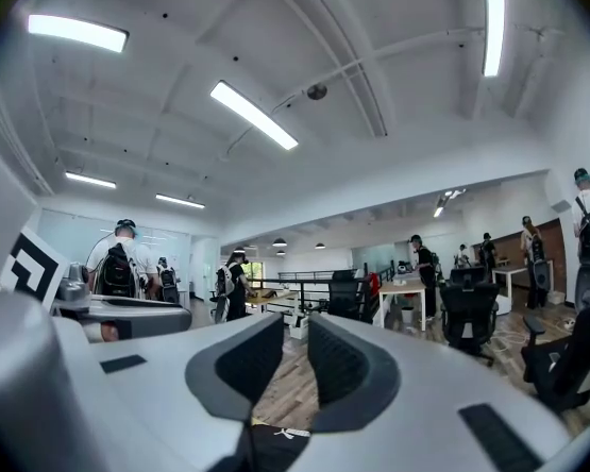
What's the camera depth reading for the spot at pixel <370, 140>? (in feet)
~8.4 ft.
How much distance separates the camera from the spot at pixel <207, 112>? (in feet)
~7.1 ft.
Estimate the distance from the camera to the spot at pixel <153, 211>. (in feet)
~12.4 ft.
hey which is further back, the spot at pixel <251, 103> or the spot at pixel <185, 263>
The spot at pixel <185, 263>.
